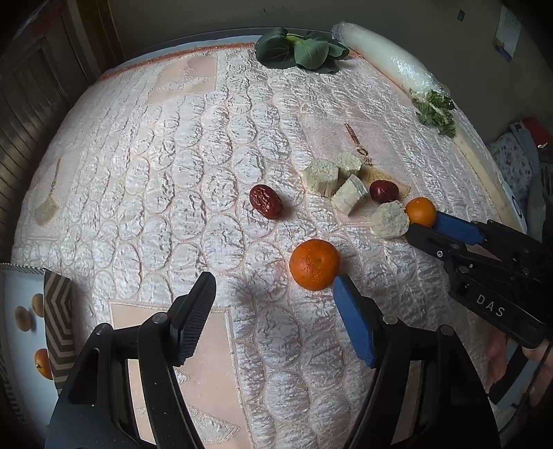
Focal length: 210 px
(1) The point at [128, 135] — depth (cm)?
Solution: About 19.1 centimeters.
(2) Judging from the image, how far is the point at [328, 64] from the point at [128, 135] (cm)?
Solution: That's roughly 30.9 centimeters.
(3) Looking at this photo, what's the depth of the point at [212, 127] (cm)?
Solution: 19.5 centimeters from the camera.
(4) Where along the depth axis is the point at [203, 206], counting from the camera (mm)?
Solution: It's roughly 161 millimeters from the lens.
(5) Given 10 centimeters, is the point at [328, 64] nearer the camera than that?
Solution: No
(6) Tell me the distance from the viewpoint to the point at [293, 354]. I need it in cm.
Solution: Around 12.3 centimeters.
